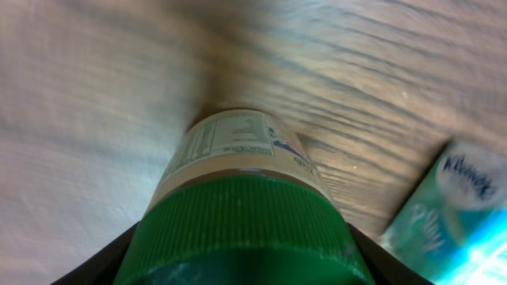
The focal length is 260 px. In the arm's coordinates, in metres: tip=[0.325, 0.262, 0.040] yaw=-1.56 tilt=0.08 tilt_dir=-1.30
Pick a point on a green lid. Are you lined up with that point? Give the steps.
Green lid: at (242, 229)
Going straight down, the gripper lands at: (245, 172)
Error right in the image ≈ -0.004 m
Error up in the image ≈ 0.031 m, ignoring height (the point only appears below the landing spot because of the viewpoint)
Image right, in the arm's axes = (cos(yaw), sin(yaw)) = (cos(-1.56), sin(-1.56)) = (0.011, -1.000)
Image up, in the arm's axes = (-sin(yaw), cos(yaw)) = (1.000, 0.011)
Move = error right × image right + error up × image up = -0.004 × (0.011, -1.000) + 0.031 × (1.000, 0.011) = (0.031, 0.004) m
Target = tip + move = (0.325, 0.262) + (0.031, 0.004) = (0.356, 0.266) m
Length of the move = √(0.031² + 0.004²) = 0.031 m
Lined up (within 0.02 m)? 0.031 ≥ 0.02, so no
